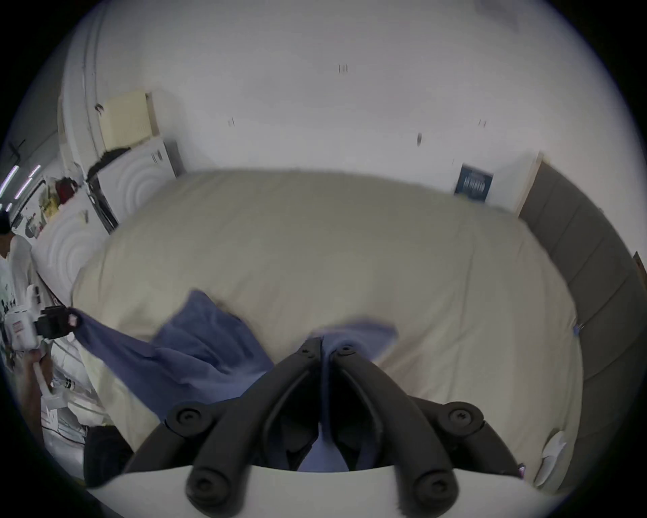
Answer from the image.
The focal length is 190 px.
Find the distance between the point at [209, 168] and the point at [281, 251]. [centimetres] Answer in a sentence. The actual distance between the point at [209, 168] and the point at [281, 251] is close to 113.4 centimetres.
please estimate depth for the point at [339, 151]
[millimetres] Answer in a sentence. The estimated depth of the point at [339, 151] from the camera is 807 millimetres.
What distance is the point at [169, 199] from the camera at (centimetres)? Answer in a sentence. The point at [169, 199] has a depth from the camera of 74.0 centimetres.
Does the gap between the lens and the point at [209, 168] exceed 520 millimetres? yes
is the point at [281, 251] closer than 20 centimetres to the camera no
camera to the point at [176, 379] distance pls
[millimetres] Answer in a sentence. The point at [176, 379] lies at roughly 209 millimetres from the camera.
